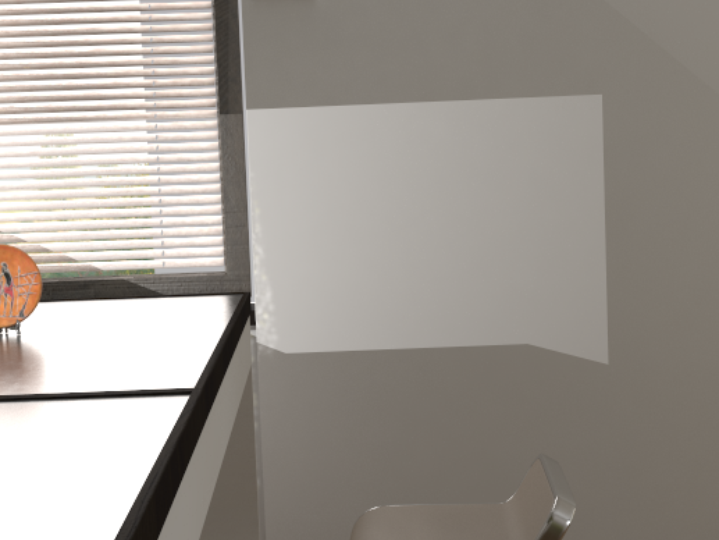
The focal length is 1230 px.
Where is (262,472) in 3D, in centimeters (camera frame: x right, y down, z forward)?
(-32, 66, 401)

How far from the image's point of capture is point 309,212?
384 centimetres

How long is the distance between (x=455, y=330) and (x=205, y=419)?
2085 mm

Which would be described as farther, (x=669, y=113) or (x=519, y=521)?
(x=669, y=113)

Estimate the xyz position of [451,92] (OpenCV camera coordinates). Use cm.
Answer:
(28, -54, 382)

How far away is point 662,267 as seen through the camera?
389 centimetres

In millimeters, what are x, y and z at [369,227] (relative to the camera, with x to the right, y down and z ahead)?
(30, -131, 3848)

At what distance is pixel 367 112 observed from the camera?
12.5 feet

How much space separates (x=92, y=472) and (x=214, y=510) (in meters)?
2.02

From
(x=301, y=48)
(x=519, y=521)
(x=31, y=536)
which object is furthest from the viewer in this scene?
(x=301, y=48)

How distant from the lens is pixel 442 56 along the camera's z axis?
3.81 metres

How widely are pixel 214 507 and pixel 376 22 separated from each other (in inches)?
60.4

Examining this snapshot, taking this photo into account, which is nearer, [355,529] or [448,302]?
[355,529]

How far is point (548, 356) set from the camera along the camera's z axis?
12.8ft

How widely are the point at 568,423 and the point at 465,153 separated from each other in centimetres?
92

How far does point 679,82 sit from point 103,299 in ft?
6.16

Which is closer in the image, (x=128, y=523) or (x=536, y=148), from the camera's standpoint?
(x=128, y=523)

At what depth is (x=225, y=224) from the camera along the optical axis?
4094 mm

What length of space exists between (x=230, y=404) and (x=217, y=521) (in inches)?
38.7

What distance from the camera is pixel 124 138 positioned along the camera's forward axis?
13.4 ft

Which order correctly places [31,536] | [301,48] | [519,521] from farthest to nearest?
[301,48] → [519,521] → [31,536]

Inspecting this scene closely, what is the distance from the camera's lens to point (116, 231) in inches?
163

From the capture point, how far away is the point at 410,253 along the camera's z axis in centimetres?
386
